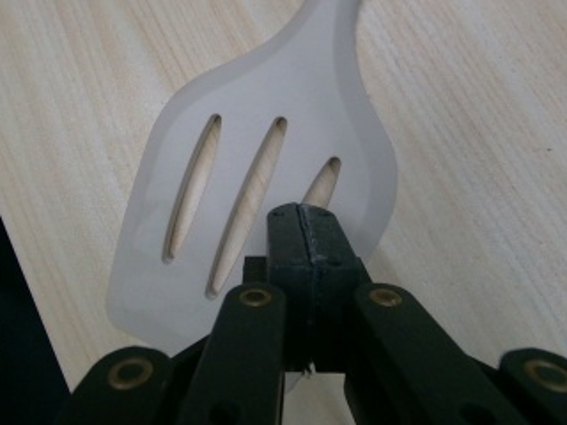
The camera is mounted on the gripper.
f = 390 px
What depth does the camera see point column 270, row 57 at? Answer: 4.8 inches.
Give the depth of point column 213, row 45 relative to the camera. Answer: Roughly 4.8 inches.
Along the viewing direction, how far away is point column 546, row 202? Answer: 4.4 inches or so.
